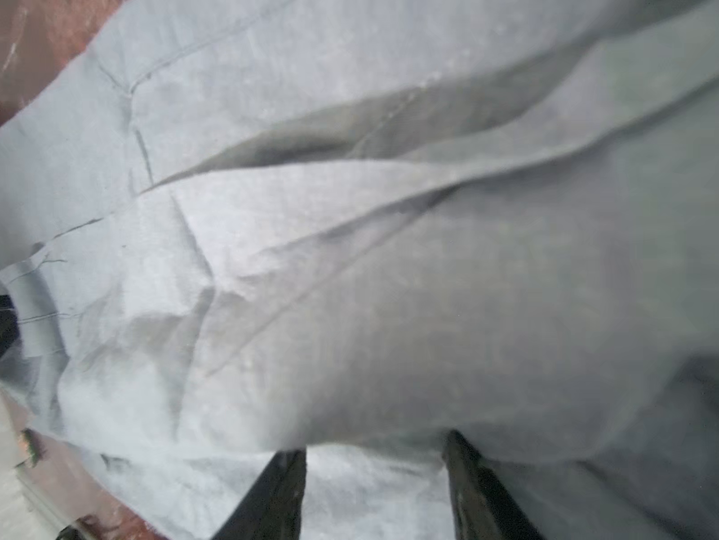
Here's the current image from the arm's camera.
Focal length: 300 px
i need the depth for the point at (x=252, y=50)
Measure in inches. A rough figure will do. 4 in
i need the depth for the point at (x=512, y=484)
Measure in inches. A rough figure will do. 3 in
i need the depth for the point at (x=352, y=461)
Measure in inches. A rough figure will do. 4 in
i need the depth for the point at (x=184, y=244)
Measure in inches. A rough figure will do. 5 in
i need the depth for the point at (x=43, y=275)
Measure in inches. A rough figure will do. 9 in
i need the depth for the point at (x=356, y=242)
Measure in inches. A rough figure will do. 4 in
